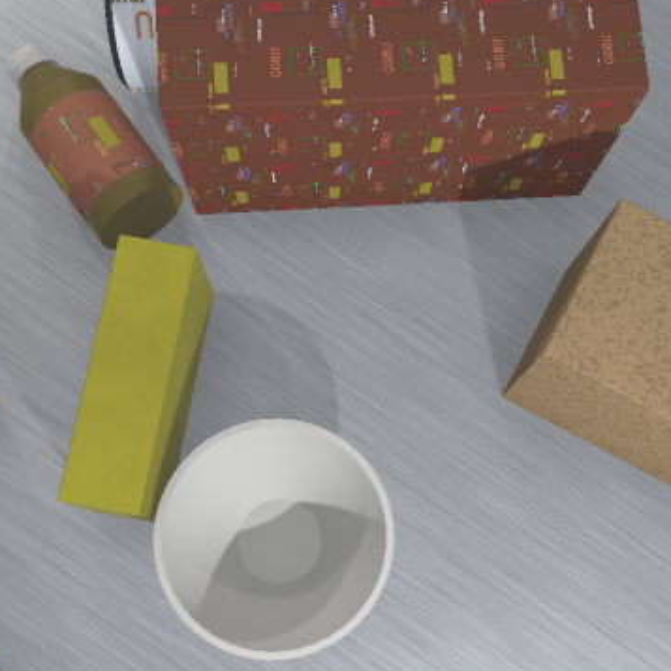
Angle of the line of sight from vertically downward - 15 degrees
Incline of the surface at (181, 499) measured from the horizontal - 62 degrees
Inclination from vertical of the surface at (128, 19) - 55 degrees
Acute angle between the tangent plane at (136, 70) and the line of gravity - 12 degrees
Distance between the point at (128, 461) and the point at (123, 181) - 16.9cm
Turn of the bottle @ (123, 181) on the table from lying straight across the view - 54 degrees
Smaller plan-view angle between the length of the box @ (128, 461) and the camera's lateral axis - 80 degrees
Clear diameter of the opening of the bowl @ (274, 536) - 12.2cm
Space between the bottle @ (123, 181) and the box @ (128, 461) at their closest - 2.4cm
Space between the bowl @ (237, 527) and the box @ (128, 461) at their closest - 0.4cm
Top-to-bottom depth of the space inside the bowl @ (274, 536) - 5.4cm
